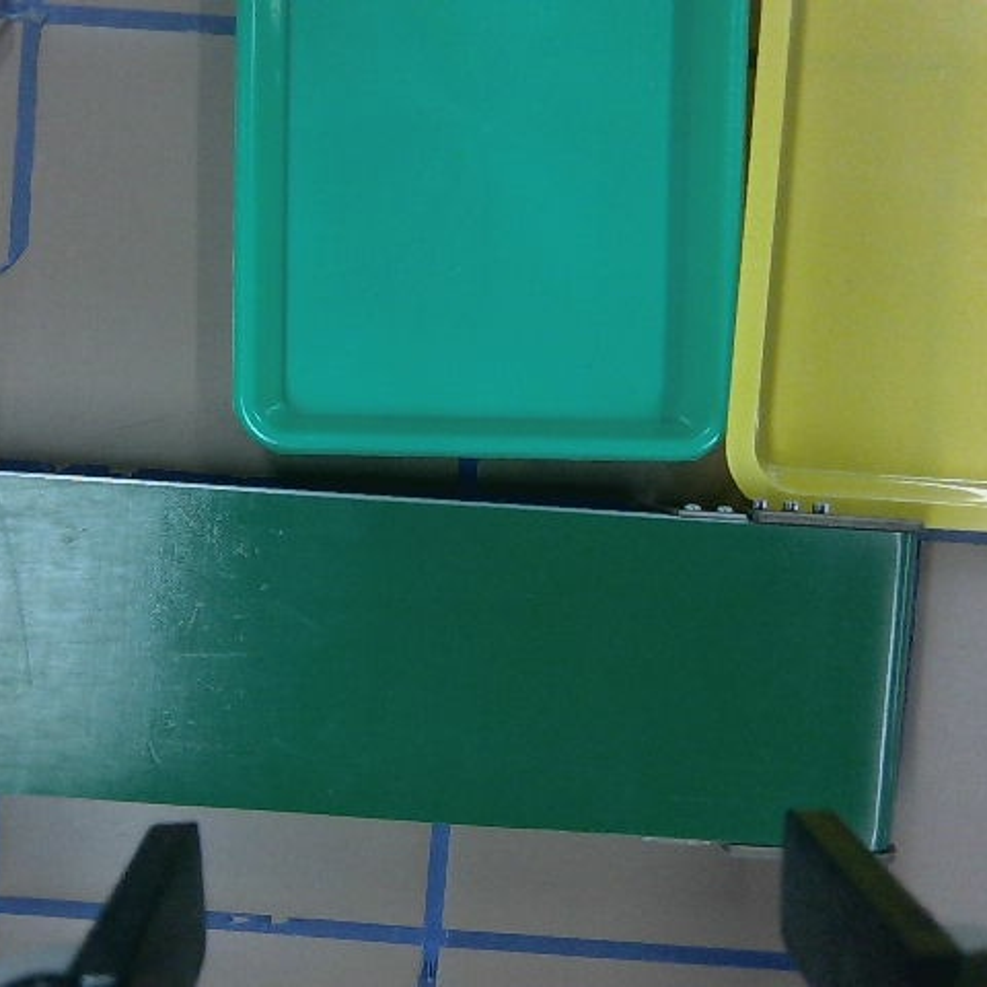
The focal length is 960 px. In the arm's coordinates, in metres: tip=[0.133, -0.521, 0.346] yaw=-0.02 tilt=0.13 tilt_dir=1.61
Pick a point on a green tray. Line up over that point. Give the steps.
Green tray: pixel (490, 186)
Where the gripper would land: (449, 627)
Offset right in the image ≈ 0.028 m
Offset up in the image ≈ 0.222 m
Image right, in the arm's axes = (cos(yaw), sin(yaw)) = (cos(-0.02), sin(-0.02)) = (1.000, -0.020)
Image up, in the arm's axes = (-sin(yaw), cos(yaw)) = (0.020, 1.000)
Move = offset right * image right + offset up * image up = 0.028 * (1.000, -0.020) + 0.222 * (0.020, 1.000) = (0.032, 0.221) m
New position = tip + move = (0.133, -0.521) + (0.032, 0.221) = (0.165, -0.300) m
Distance to move = sqrt(0.032^2 + 0.221^2) = 0.223 m
Lined up before the move (within 0.02 m)? 0.223 >= 0.02, so no
